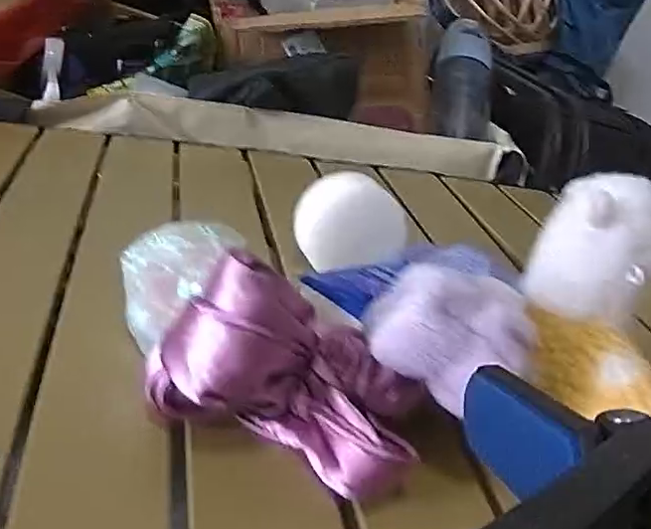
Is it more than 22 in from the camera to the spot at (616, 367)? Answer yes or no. No.
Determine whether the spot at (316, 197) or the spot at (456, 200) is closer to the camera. The spot at (316, 197).
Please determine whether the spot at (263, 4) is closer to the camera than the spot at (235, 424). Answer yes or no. No.
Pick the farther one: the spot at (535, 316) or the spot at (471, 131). The spot at (471, 131).
